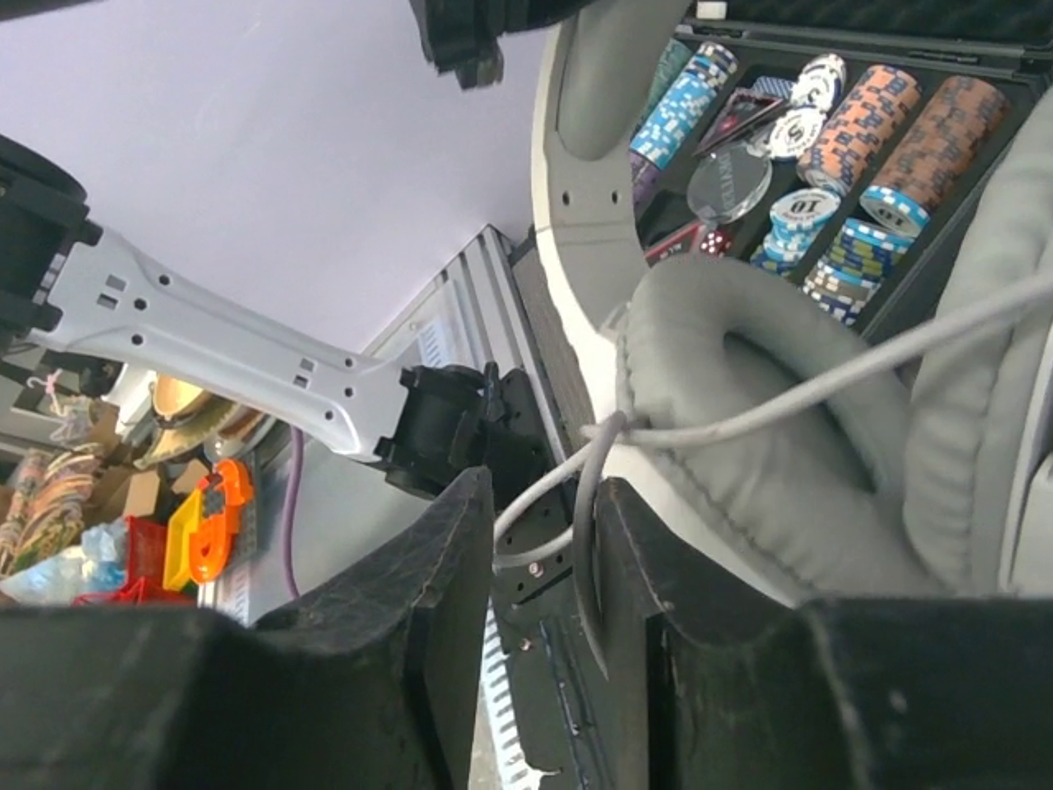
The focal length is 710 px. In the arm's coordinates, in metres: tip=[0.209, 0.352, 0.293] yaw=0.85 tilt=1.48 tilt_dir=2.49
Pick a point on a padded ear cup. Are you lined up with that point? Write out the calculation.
Padded ear cup: at (793, 489)
Spot straight below the gripper: (903, 677)
Gap right in the image ~ 0.036 m, ignoring height (the point only appears left of the landing spot because of the viewpoint)
Gap up in the image ~ 0.005 m
Image right, in the arm's axes = (cos(yaw), sin(yaw)) = (cos(0.85), sin(0.85)) = (0.660, 0.751)
Image up, in the arm's axes = (-sin(yaw), cos(yaw)) = (-0.751, 0.660)
Move = gap right * image right + gap up * image up = 0.036 * (0.660, 0.751) + 0.005 * (-0.751, 0.660) = (0.020, 0.030) m
New position = tip + move = (0.209, 0.352) + (0.020, 0.030) = (0.229, 0.382) m
Distance to move = sqrt(0.020**2 + 0.030**2) = 0.036 m
Lined up (within 0.02 m)? 0.036 >= 0.02, so no
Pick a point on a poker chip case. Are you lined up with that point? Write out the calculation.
Poker chip case: at (983, 40)
Spot straight below the gripper: (903, 677)
Gap right in the image ~ 0.133 m
Gap up in the image ~ 0.305 m
Image right, in the arm's axes = (cos(yaw), sin(yaw)) = (cos(0.85), sin(0.85)) = (0.660, 0.751)
Image up, in the arm's axes = (-sin(yaw), cos(yaw)) = (-0.751, 0.660)
Move = gap right * image right + gap up * image up = 0.133 * (0.660, 0.751) + 0.305 * (-0.751, 0.660) = (-0.141, 0.301) m
New position = tip + move = (0.209, 0.352) + (-0.141, 0.301) = (0.068, 0.653) m
Distance to move = sqrt((-0.141)**2 + 0.301**2) = 0.332 m
Lined up (within 0.02 m)? 0.332 >= 0.02, so no
